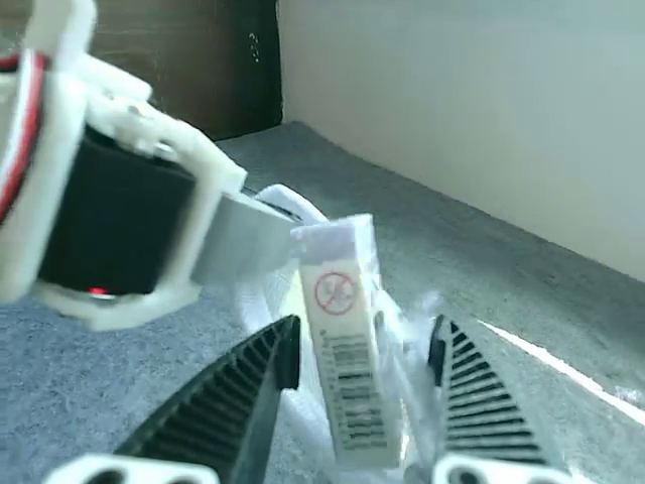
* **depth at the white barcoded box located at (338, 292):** 11 cm
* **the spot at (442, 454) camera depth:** 8 cm
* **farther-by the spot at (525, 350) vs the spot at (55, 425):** 6 cm
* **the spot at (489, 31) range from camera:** 45 cm
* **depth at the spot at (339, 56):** 62 cm
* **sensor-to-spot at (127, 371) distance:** 33 cm
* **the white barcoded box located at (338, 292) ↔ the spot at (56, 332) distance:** 33 cm
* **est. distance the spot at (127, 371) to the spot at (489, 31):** 44 cm
